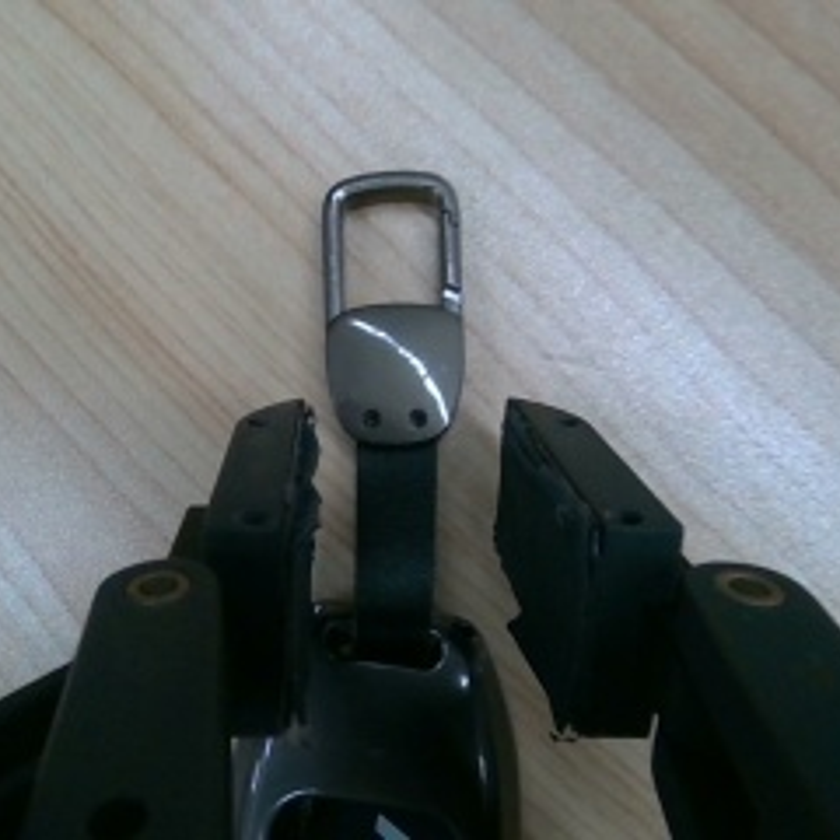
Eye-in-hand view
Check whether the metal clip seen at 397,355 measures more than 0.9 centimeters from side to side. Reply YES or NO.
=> YES
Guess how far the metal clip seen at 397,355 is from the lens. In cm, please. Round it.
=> 11 centimeters
